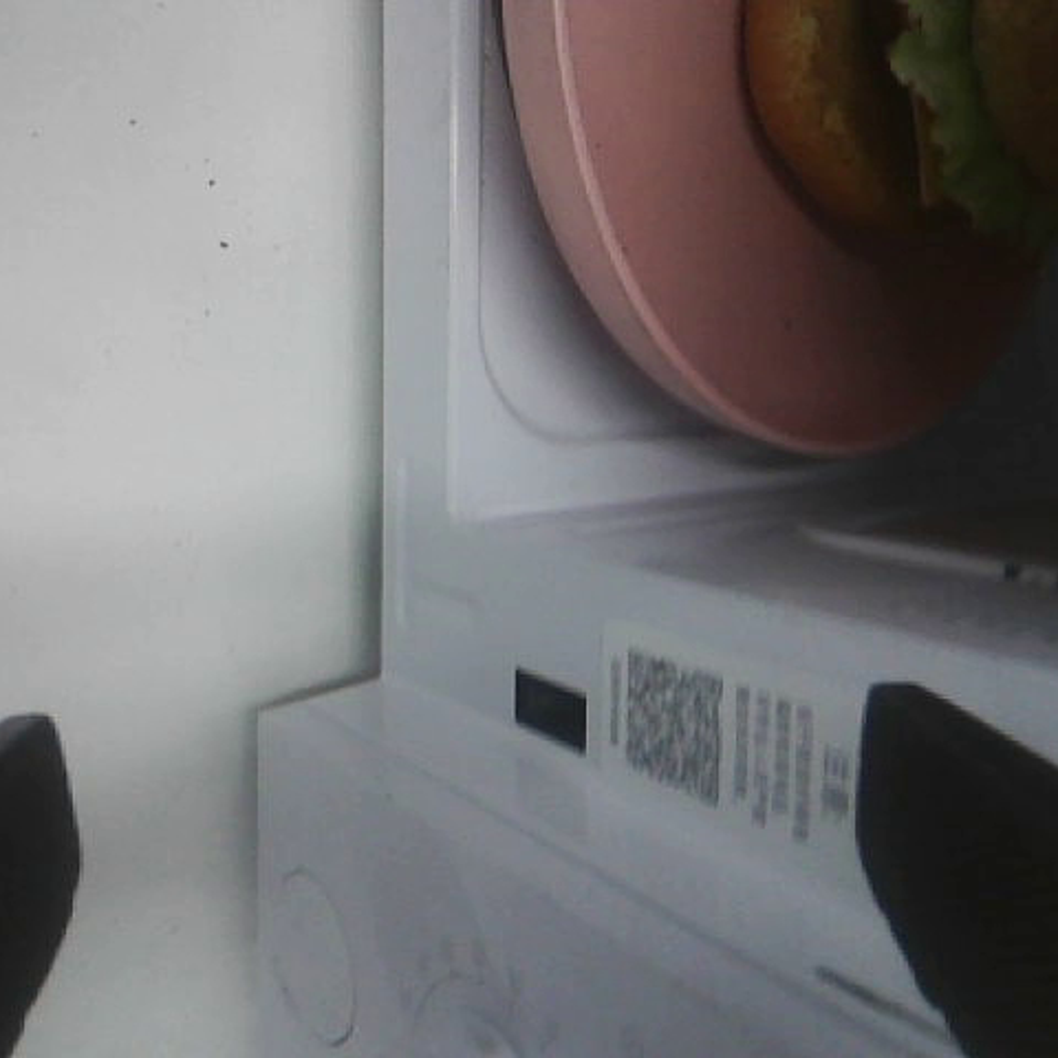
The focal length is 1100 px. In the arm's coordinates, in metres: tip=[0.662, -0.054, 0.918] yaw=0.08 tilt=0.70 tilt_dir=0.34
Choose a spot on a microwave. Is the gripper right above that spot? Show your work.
Microwave: pixel (404, 880)
Going straight down, the gripper lands at: (12, 539)
Offset right in the image: about 0.034 m
Offset up in the image: about -0.049 m
Image right, in the arm's axes = (cos(yaw), sin(yaw)) = (cos(0.08), sin(0.08)) = (0.997, 0.080)
Image up, in the arm's axes = (-sin(yaw), cos(yaw)) = (-0.080, 0.997)
Move = offset right * image right + offset up * image up = 0.034 * (0.997, 0.080) + (-0.049) * (-0.080, 0.997) = (0.038, -0.046) m
Goal = tip + move = (0.662, -0.054) + (0.038, -0.046) = (0.700, -0.100) m
Distance to move = sqrt(0.038^2 + (-0.046)^2) = 0.060 m
Lined up (within 0.02 m)? 0.060 >= 0.02, so no
